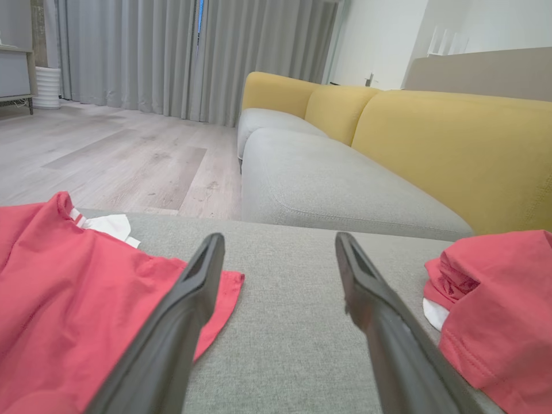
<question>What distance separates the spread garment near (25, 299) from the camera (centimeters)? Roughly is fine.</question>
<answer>16</answer>
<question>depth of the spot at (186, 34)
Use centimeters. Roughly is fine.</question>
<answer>310</answer>
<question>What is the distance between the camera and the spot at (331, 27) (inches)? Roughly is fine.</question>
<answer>128</answer>
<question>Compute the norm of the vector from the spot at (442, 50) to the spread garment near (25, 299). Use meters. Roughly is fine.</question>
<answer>2.08</answer>
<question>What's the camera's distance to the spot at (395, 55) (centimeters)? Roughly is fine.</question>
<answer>188</answer>
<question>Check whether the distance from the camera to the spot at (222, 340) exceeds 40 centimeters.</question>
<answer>No</answer>
